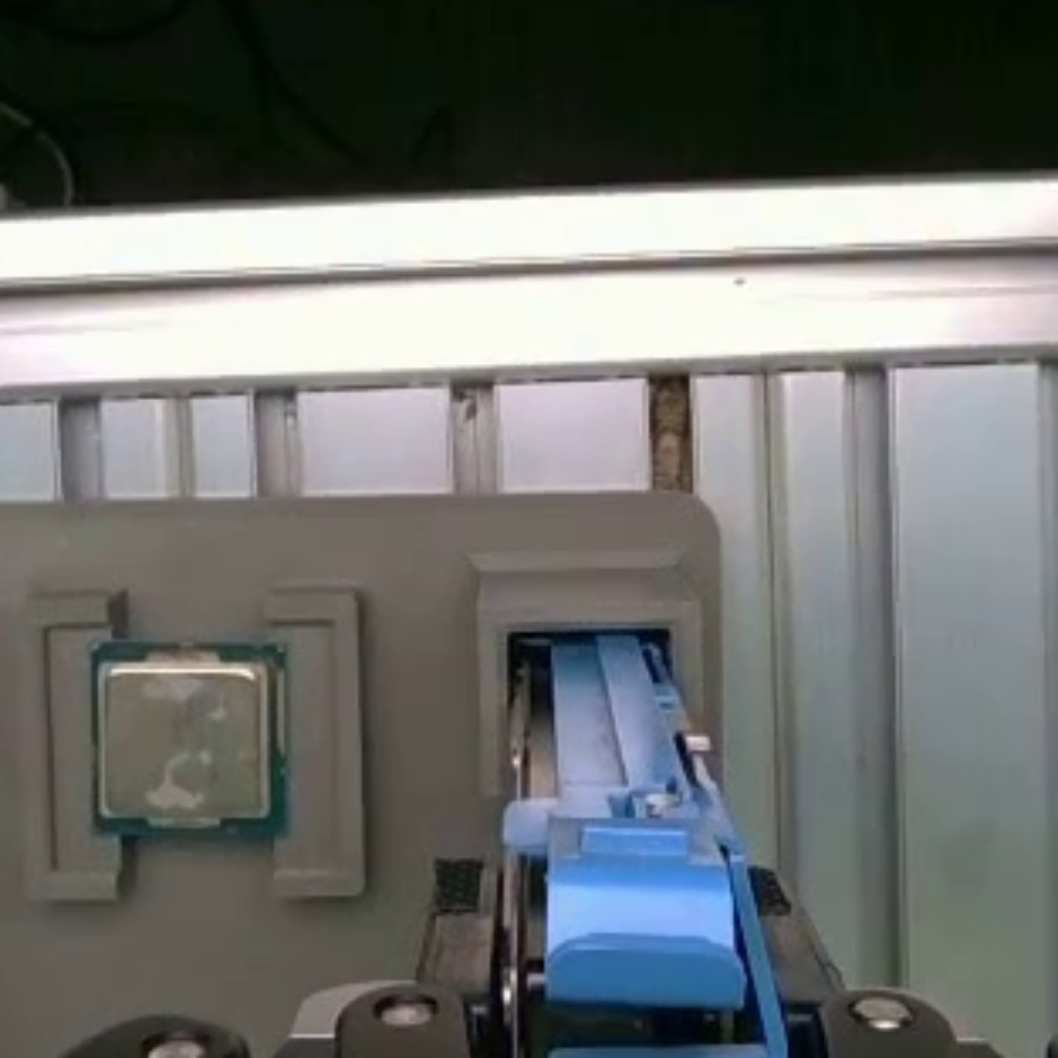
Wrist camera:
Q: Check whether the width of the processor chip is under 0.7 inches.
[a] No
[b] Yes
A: a
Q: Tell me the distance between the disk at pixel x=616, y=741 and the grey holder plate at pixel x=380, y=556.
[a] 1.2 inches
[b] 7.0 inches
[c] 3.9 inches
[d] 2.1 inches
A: c
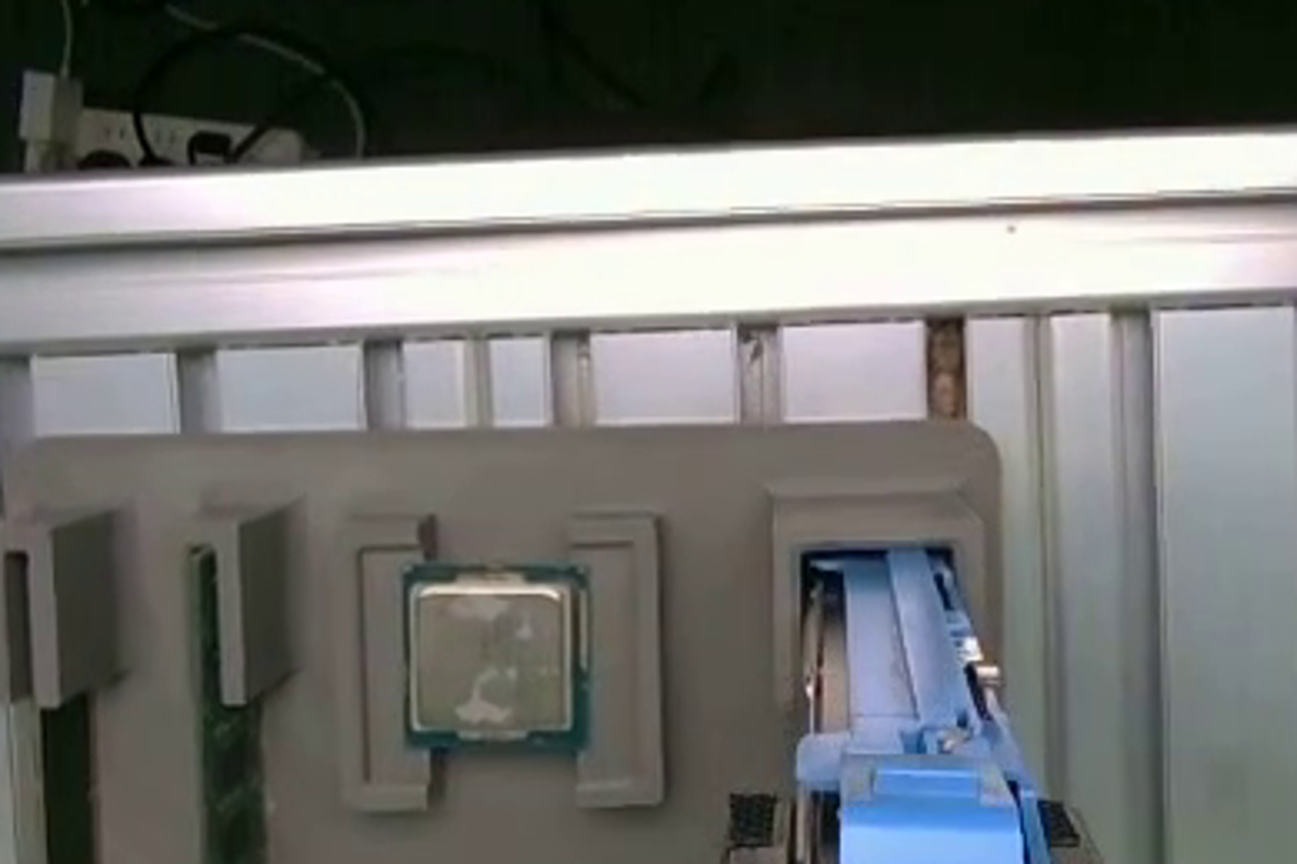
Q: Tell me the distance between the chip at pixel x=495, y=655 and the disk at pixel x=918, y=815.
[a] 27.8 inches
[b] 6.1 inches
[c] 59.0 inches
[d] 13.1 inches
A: b
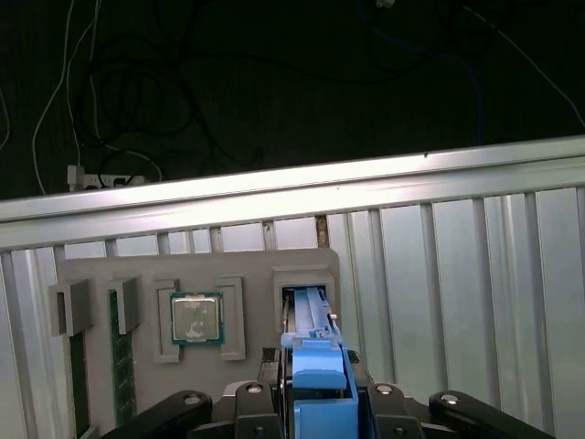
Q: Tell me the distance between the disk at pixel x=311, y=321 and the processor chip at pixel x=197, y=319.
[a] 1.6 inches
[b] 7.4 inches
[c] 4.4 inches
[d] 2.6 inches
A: c
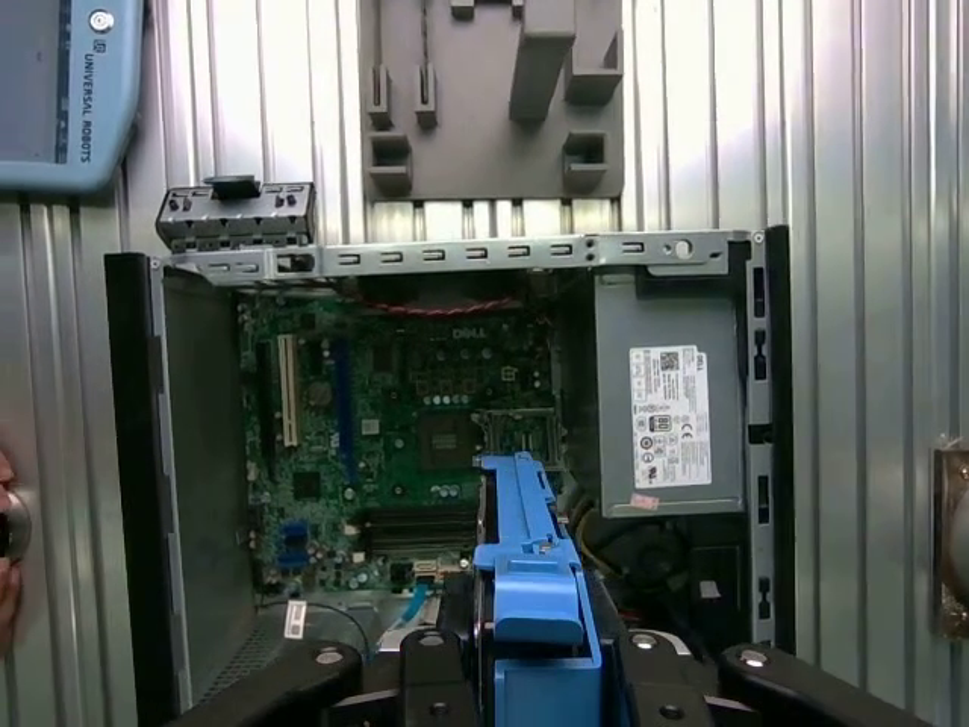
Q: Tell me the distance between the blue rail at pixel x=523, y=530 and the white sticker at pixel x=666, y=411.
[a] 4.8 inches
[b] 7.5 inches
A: b
